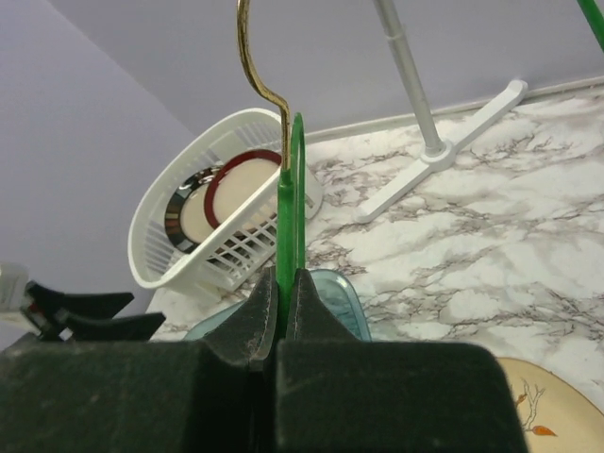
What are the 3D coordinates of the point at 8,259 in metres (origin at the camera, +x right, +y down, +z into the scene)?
(-0.561, 0.058, 0.692)

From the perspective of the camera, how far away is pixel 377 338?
55.4cm

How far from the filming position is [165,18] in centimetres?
73.2

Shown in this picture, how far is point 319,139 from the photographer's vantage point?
887 mm

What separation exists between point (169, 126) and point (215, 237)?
1.683ft

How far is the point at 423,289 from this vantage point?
55.6 centimetres

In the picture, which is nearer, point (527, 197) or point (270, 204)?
point (527, 197)

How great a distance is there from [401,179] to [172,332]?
22.41 inches

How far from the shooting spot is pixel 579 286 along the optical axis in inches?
17.85

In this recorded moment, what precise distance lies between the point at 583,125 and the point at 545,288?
276 mm

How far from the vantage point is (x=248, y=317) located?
9.5cm

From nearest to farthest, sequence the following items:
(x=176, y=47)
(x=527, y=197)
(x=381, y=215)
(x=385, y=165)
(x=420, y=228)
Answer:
(x=527, y=197), (x=420, y=228), (x=381, y=215), (x=385, y=165), (x=176, y=47)

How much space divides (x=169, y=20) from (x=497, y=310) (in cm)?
78.4

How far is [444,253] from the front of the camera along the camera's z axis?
568 millimetres

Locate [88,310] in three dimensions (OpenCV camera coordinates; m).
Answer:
(-0.274, 0.105, 0.465)

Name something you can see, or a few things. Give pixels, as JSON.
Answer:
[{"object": "hanger", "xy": [286, 226]}]

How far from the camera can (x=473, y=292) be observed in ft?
1.692

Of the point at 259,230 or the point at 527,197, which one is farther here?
the point at 259,230
